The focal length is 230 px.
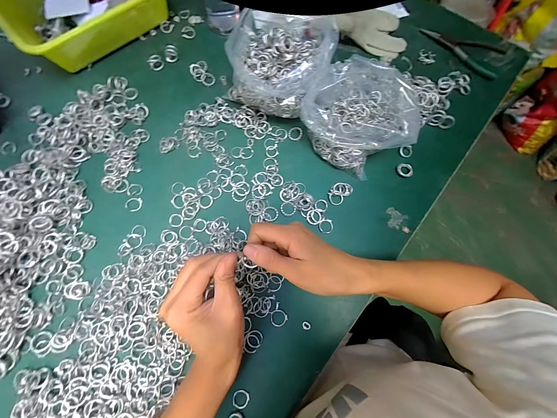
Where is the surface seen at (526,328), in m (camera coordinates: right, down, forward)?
(0.219, 0.106, 0.207)

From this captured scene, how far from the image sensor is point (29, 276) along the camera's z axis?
0.323 meters

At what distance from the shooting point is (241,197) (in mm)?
368

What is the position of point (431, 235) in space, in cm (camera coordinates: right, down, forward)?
(72.4, 12.5, 110.7)

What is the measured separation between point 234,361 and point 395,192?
0.325m

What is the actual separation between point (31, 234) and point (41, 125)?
0.627 ft

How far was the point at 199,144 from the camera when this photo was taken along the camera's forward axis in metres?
0.393

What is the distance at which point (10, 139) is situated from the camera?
384 millimetres

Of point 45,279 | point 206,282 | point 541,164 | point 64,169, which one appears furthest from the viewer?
point 541,164

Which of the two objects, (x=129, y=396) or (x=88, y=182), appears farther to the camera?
(x=88, y=182)

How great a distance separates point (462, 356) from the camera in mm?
218

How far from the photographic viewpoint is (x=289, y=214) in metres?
0.364

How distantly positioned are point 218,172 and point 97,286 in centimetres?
23.8

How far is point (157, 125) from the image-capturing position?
0.401 meters

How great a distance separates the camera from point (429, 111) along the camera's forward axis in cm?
40.7

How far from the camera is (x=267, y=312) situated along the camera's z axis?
1.071ft

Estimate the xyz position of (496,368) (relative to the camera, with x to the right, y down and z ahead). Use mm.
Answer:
(175, 128, 188)

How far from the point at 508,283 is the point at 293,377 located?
0.909 ft

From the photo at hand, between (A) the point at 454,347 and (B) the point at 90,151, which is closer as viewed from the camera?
(A) the point at 454,347

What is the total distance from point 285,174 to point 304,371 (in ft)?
0.924

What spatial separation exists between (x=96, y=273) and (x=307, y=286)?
31.9 cm

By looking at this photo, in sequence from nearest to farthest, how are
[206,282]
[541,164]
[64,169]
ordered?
1. [206,282]
2. [64,169]
3. [541,164]
